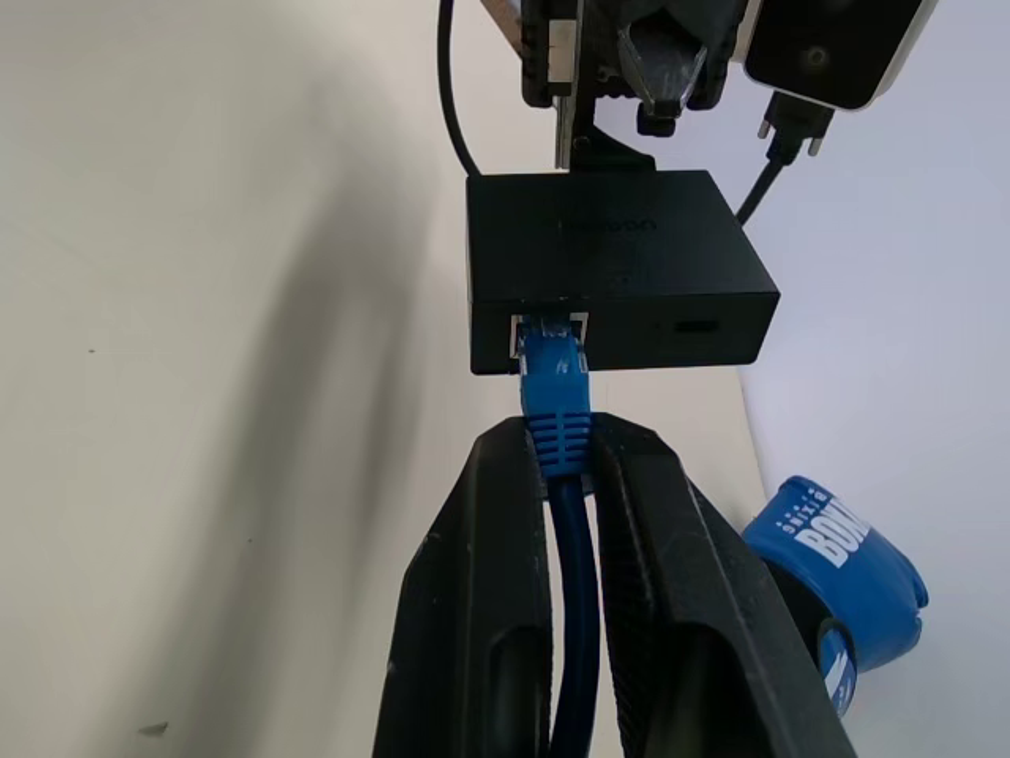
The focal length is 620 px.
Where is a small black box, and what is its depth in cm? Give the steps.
Pixel: (643, 251)
Edges: (470, 275), (763, 267)
Size in pixels = √((763 - 470)² + (275 - 267)²) = 293 px
Real size ≈ 6.0 cm
Depth = focal length · real size / size in pixels = 620 · 6.0 / 293 = 12.7 cm
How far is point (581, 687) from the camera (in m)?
0.08
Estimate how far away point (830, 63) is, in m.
0.15
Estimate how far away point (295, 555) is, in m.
0.17
